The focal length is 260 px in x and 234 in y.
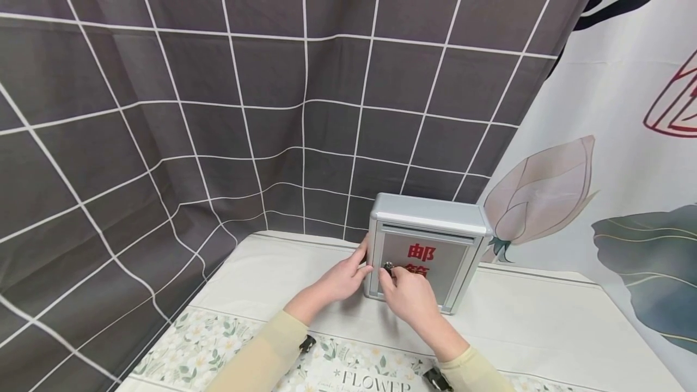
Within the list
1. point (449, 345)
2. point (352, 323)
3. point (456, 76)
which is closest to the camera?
point (449, 345)

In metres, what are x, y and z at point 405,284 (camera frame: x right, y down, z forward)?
(0.109, 0.178, 0.460)

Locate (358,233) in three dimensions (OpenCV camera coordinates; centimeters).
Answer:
(3.9, 12.3, 75.9)

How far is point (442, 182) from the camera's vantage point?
0.59 meters

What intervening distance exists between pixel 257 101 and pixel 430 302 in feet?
1.69

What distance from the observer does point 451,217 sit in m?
0.47

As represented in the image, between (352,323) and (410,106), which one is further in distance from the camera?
(352,323)

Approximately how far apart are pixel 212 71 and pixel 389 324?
2.174 feet

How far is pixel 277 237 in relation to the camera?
2.569ft

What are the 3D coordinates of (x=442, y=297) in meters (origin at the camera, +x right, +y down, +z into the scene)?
(0.213, 0.246, 0.558)

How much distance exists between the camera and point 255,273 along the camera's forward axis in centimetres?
68.4

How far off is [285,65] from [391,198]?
0.33 metres

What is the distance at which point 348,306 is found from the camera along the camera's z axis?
604 millimetres

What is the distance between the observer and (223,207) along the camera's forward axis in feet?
2.19

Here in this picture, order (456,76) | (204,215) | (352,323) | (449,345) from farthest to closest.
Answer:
(204,215) > (352,323) > (456,76) > (449,345)

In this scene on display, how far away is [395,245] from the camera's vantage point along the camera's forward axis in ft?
1.67

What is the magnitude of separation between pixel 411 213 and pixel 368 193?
0.19m

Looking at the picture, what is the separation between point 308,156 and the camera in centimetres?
61.5

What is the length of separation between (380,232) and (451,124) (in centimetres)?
27.8

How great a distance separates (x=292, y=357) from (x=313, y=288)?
128 mm

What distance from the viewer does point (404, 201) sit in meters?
0.51

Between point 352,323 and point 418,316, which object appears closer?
point 418,316
